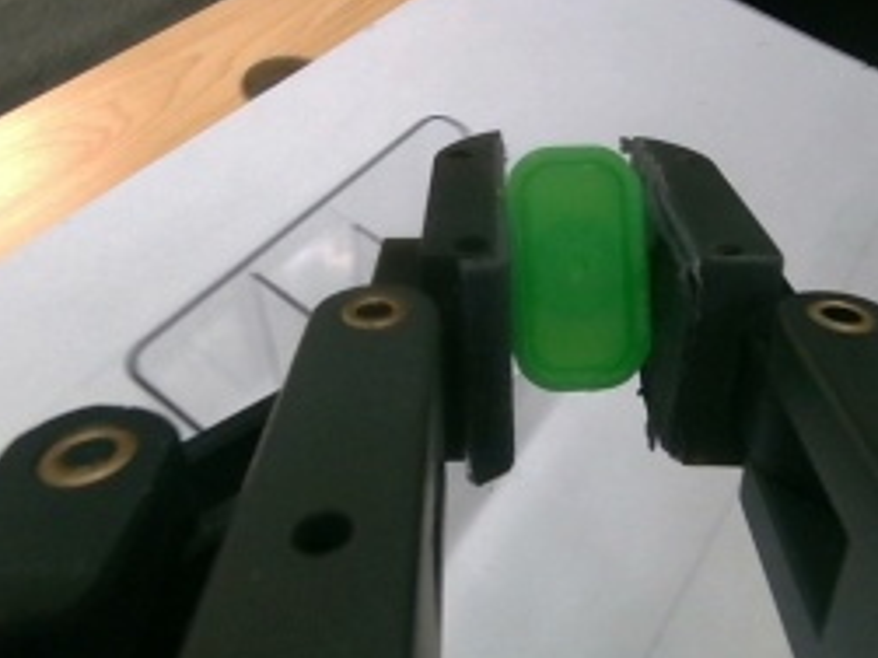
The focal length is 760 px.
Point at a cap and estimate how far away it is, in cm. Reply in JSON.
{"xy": [578, 264], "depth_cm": 9.9}
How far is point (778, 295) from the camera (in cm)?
8.7
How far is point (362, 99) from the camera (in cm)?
40.6
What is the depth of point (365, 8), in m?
0.489
